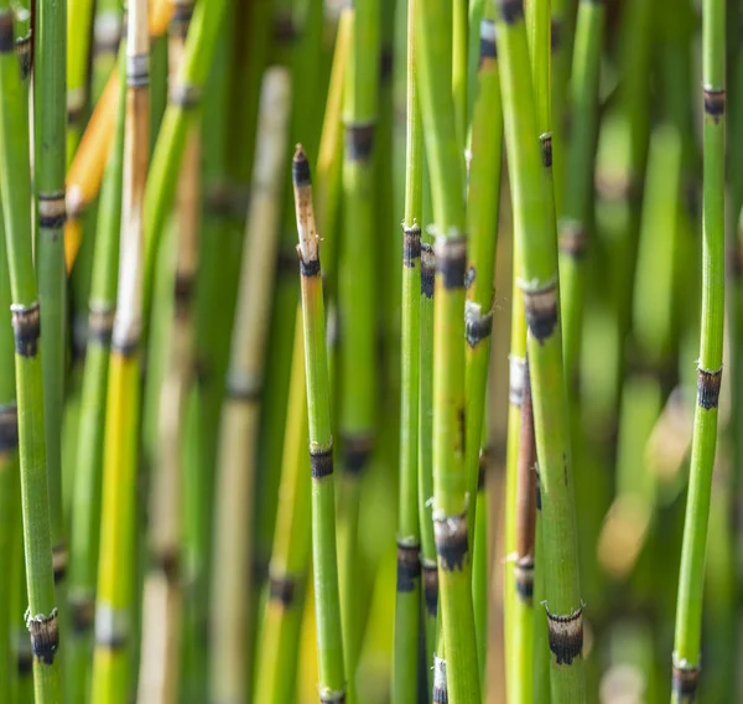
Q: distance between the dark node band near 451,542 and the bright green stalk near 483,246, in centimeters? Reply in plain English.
Straight line: 7.8 centimeters.
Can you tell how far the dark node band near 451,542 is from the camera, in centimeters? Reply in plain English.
Maybe 34.4 centimeters.
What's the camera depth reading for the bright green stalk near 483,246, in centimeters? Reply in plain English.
Roughly 37.1 centimeters.
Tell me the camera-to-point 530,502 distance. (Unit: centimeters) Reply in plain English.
The camera is 38.5 centimeters from point 530,502.
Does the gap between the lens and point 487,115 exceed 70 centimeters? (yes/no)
No
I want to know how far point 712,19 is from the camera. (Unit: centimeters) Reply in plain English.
Depth: 37.3 centimeters.
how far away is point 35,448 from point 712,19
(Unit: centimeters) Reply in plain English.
Roughly 20.7 centimeters in a straight line.
